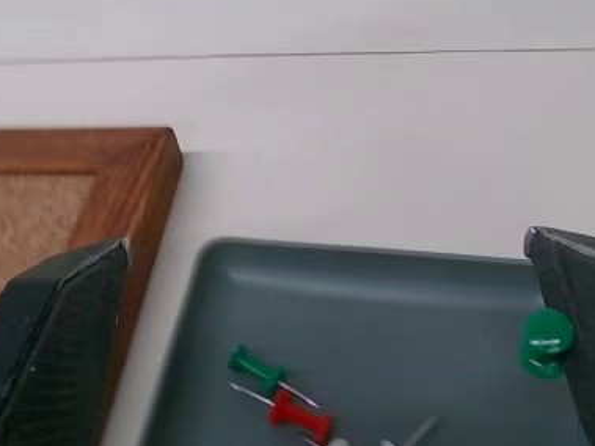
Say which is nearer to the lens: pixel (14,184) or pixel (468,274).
pixel (468,274)
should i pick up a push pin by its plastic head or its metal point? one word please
head
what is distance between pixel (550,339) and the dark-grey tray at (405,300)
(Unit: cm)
7
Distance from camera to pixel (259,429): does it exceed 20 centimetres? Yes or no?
No.
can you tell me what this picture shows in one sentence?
a gripper is over a dark grey tray with some green and red push pins in it, and there's a wood-framed board off to the left on a white surface.
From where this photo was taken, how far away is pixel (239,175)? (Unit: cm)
19
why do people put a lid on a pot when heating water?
so it boils faster
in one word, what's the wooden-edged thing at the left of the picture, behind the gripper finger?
corkboard
